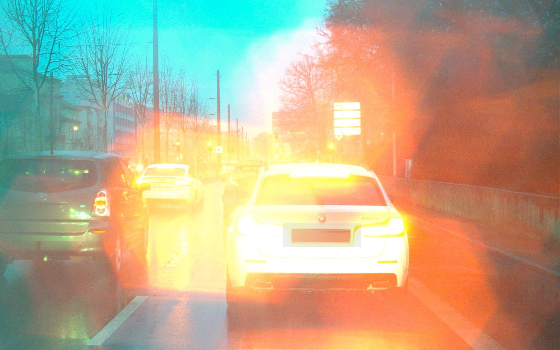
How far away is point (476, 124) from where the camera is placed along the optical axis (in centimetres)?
2982

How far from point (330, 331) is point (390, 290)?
672 mm

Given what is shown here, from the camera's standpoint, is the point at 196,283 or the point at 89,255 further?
the point at 89,255

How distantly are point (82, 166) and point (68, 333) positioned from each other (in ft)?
6.34

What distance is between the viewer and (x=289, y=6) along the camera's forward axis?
6681cm

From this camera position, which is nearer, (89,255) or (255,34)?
(89,255)

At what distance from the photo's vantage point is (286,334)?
29.8ft

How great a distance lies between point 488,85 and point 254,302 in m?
22.2

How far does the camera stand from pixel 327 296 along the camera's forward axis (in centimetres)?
924

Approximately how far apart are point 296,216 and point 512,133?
17.0 meters

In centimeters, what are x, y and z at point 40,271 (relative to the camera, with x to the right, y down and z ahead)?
(-275, 115, 1156)

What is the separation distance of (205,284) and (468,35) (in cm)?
2510

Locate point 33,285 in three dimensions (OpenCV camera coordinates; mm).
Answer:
(-2825, 1310, 11553)

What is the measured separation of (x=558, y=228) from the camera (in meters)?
16.3

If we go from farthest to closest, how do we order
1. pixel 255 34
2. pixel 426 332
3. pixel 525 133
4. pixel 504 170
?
pixel 255 34 → pixel 504 170 → pixel 525 133 → pixel 426 332

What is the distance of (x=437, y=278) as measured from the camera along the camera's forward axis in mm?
9142

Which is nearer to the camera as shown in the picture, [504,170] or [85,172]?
[85,172]

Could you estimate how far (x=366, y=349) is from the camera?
9.15 m

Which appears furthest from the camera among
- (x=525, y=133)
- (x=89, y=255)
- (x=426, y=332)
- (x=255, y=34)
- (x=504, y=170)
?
(x=255, y=34)

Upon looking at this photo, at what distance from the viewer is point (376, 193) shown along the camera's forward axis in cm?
926

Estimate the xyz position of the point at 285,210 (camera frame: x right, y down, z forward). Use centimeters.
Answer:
(7, 36, 921)

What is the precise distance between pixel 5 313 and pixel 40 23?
1468cm

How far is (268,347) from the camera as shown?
29.7 feet
